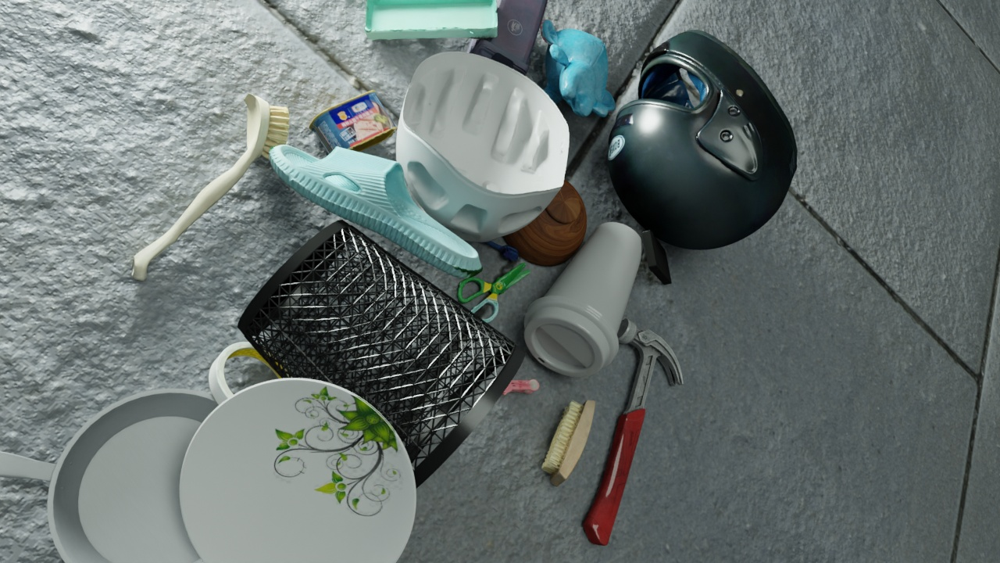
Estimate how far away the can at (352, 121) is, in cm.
93.1
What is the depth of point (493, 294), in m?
0.98
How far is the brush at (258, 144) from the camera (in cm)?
82.5
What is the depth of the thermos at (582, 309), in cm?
100.3
